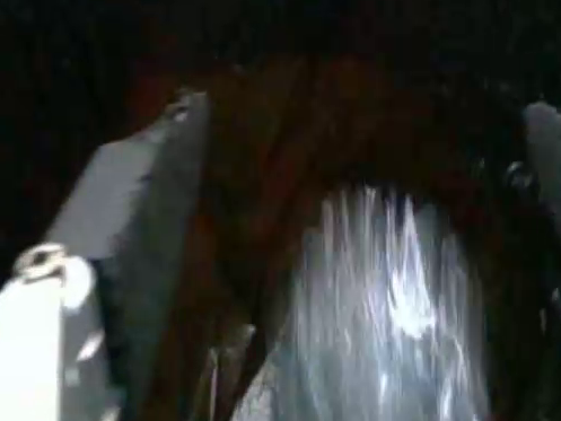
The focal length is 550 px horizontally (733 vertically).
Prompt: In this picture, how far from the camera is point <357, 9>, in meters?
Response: 0.223 meters.

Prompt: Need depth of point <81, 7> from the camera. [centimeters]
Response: 20.6 centimeters.

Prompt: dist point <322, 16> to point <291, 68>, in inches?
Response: 0.9 inches.

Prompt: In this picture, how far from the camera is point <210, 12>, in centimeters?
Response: 21.6 centimeters.

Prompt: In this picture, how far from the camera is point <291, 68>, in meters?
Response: 0.237 meters.

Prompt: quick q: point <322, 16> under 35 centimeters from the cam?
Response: Yep.

